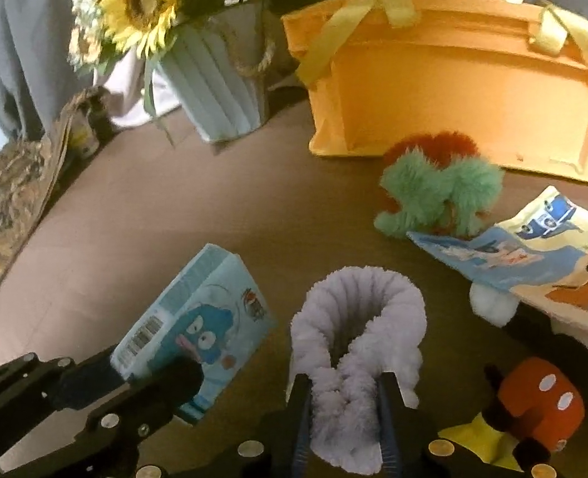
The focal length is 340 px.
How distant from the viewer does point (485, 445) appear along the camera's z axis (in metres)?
0.10

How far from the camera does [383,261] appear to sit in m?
0.22

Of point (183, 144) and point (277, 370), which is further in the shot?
point (183, 144)

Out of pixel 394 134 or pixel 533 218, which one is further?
pixel 394 134

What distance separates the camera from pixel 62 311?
27.9cm

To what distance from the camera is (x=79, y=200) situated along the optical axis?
45.0 cm

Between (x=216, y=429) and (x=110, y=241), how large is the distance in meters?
0.25

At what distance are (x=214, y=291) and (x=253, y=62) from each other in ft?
1.03

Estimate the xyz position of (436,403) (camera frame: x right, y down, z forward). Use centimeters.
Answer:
(7.0, 8.1, 14.5)

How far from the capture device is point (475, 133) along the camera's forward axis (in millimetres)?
251

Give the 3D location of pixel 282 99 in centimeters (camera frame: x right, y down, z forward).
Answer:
(-2.2, -20.7, 48.0)

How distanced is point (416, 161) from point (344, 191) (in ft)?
0.34

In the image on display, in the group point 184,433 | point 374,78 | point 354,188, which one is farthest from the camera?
point 354,188

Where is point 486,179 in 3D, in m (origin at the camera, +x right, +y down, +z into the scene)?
(0.108, -0.038, 0.174)

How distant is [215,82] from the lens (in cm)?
35.5

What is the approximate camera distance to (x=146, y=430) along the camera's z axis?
0.10m

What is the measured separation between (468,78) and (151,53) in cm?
27.4

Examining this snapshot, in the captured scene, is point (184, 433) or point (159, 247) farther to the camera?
point (159, 247)

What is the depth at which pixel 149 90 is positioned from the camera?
11.81 inches

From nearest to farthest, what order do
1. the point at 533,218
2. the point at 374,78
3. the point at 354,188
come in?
1. the point at 533,218
2. the point at 374,78
3. the point at 354,188

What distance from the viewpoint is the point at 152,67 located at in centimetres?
27.3

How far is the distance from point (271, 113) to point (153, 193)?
18.8cm

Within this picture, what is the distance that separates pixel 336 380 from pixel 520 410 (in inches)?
3.04
